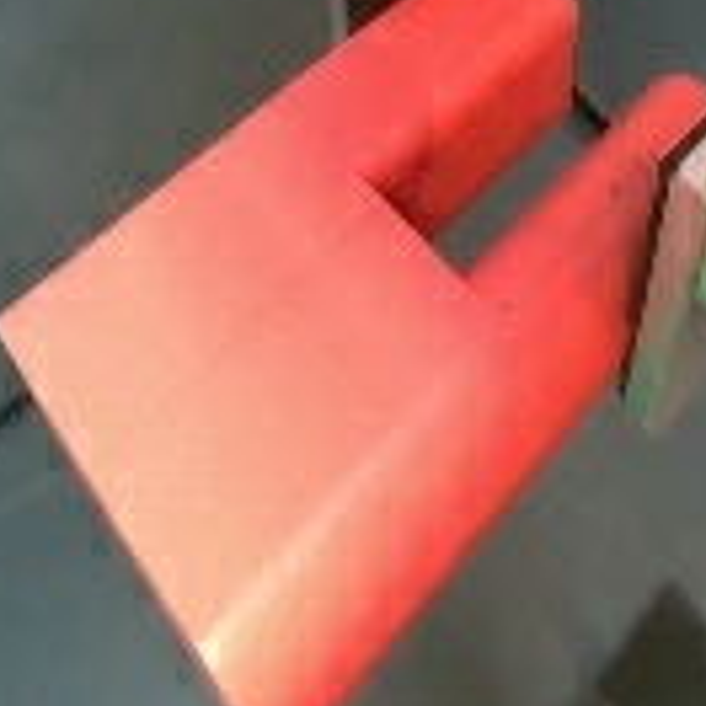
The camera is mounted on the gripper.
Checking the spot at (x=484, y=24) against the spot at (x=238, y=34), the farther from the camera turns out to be the spot at (x=238, y=34).
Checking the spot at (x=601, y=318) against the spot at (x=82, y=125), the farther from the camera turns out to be the spot at (x=82, y=125).
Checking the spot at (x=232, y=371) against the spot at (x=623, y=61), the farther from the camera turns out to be the spot at (x=623, y=61).
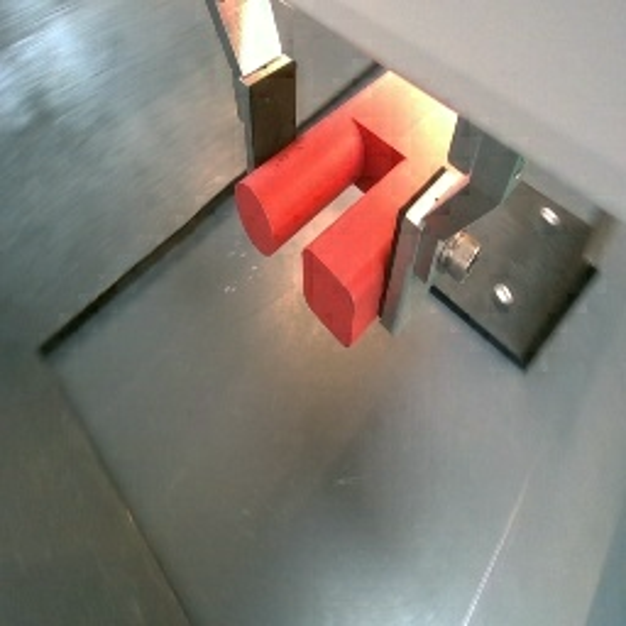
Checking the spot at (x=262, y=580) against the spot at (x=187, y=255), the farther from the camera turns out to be the spot at (x=187, y=255).
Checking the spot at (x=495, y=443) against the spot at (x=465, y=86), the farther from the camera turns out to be the spot at (x=495, y=443).
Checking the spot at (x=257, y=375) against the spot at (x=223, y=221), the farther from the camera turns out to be the spot at (x=223, y=221).
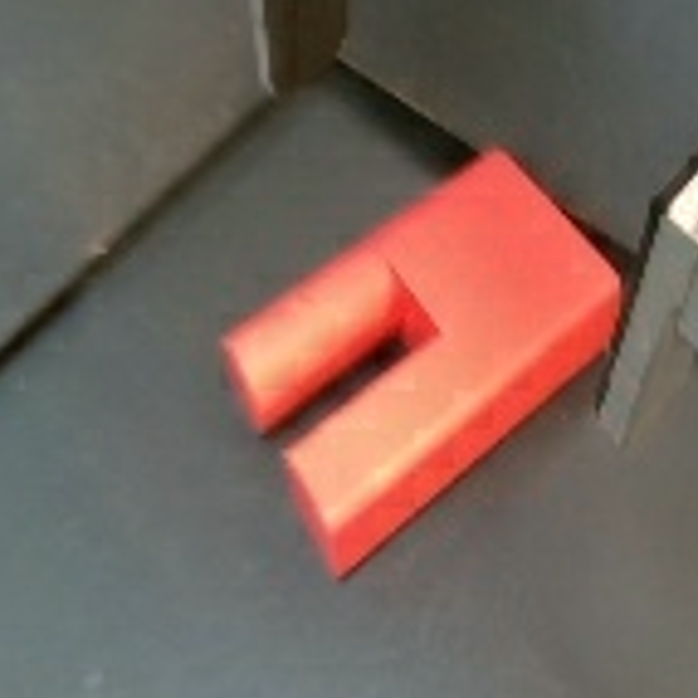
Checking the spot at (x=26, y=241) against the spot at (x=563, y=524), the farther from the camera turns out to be the spot at (x=26, y=241).
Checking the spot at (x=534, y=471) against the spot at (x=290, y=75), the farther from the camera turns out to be the spot at (x=534, y=471).
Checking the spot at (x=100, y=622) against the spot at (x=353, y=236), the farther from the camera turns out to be the spot at (x=353, y=236).
